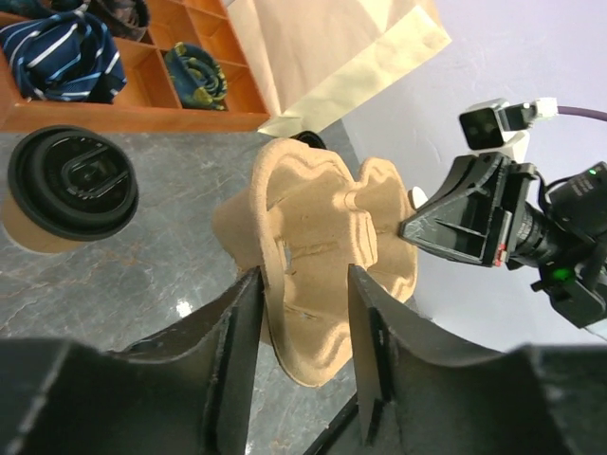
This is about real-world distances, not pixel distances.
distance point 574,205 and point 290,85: Best guess: 41.4 centimeters.
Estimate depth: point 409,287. It's about 28.2 centimeters away.
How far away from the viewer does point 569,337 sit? Point 569,337 sits about 75.9 centimeters away.
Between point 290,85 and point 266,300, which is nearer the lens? Closer: point 266,300
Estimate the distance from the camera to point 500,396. It's roughly 3.6 centimeters from the lens.
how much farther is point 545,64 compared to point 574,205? It's 36.3 centimeters farther away.
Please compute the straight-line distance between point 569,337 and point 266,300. Close to 85.7 centimeters.
